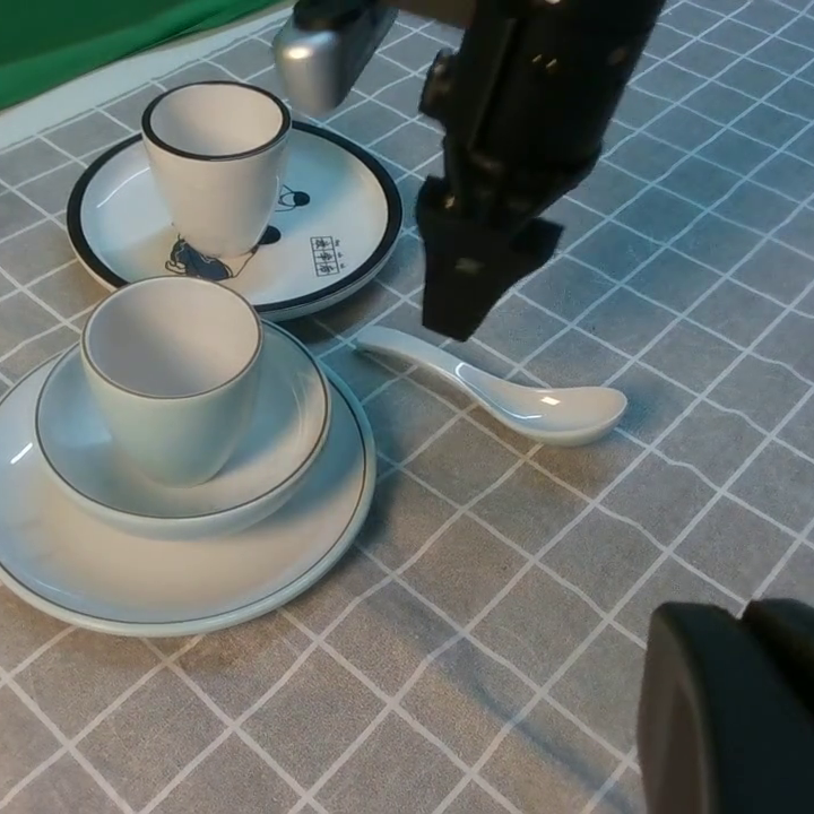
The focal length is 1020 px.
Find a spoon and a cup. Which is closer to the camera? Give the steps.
Spoon: pixel (566, 416), depth ≈ 49.3 cm
Cup: pixel (215, 122), depth ≈ 55.2 cm
Comparison: 49.3 < 55.2
Closer to the camera: spoon
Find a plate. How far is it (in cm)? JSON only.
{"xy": [330, 235], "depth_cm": 59.5}
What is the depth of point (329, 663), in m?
0.411
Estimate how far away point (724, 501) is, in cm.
47.5
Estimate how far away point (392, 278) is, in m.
0.579
